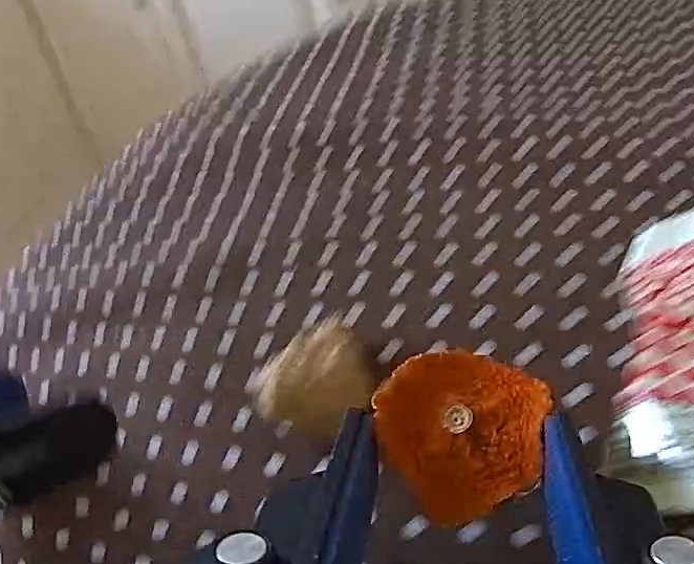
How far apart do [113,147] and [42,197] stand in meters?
0.198

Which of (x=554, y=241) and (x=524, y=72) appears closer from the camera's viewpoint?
(x=554, y=241)

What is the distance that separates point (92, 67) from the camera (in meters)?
1.194

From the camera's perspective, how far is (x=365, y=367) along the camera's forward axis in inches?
5.91

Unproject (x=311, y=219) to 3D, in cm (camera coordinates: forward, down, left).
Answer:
(20.4, -2.0, 1.1)

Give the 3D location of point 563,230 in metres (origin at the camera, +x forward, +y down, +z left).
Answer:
(0.176, -0.015, -0.061)

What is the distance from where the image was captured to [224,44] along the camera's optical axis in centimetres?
96.7

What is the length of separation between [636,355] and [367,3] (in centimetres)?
73.9

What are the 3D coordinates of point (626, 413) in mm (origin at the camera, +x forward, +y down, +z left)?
(126, 28, -58)

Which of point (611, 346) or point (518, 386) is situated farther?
point (611, 346)

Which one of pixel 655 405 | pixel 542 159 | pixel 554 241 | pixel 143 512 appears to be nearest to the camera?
pixel 655 405

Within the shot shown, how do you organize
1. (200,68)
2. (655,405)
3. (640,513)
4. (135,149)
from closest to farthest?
(640,513) < (655,405) < (135,149) < (200,68)

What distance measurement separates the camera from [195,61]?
1.030 metres

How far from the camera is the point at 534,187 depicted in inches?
7.51

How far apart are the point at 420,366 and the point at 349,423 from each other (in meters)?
0.019

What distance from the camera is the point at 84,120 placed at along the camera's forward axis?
1355mm

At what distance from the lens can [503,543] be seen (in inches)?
4.70

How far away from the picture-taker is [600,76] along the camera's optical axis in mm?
226

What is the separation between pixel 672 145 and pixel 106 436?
187 millimetres

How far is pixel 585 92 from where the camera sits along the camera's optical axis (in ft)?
0.722

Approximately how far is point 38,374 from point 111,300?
34 mm

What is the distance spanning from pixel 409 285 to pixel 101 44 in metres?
1.168

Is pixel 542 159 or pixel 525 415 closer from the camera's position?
pixel 525 415
